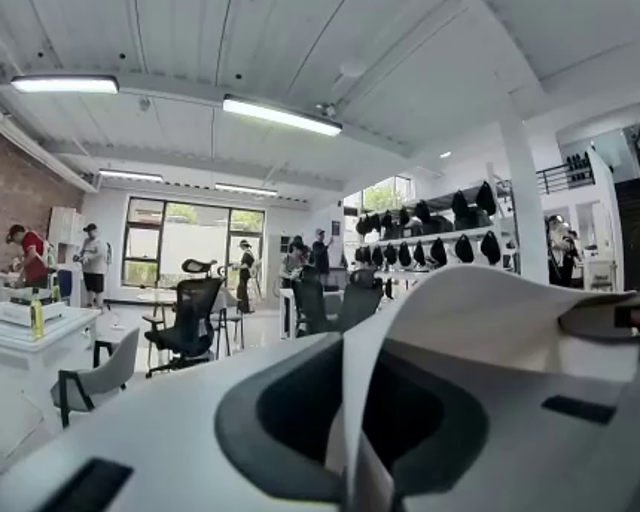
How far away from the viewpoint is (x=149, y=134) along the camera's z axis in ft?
8.328

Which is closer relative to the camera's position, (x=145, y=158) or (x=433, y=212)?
(x=433, y=212)

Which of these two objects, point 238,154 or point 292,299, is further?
point 238,154

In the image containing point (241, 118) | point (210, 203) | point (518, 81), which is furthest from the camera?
point (210, 203)

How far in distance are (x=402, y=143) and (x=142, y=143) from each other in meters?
3.992

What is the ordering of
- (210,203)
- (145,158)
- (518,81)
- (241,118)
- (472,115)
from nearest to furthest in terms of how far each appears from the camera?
(518,81)
(472,115)
(241,118)
(145,158)
(210,203)

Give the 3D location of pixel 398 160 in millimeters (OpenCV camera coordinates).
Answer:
(1187, -1454, 3083)

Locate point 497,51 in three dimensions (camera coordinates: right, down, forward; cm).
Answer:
(147.4, -167.4, 106.2)

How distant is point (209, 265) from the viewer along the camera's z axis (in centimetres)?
196.1

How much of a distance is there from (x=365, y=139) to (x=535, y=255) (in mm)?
2299

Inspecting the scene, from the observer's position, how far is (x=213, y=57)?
141.9cm

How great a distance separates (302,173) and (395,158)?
1.795 meters

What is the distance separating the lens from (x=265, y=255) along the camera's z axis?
483.1 centimetres

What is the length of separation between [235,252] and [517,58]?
5311 mm

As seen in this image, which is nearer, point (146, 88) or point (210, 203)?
point (146, 88)

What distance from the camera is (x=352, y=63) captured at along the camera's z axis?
125.6 centimetres

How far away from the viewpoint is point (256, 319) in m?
4.349

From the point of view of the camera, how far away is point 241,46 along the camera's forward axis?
133.8 centimetres

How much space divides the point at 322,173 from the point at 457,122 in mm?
2557

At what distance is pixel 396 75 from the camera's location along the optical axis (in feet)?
5.222

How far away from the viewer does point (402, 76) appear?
1.603 meters

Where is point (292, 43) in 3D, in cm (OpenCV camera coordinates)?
(-25.9, -167.7, 132.9)

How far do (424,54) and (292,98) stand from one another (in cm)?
138.7
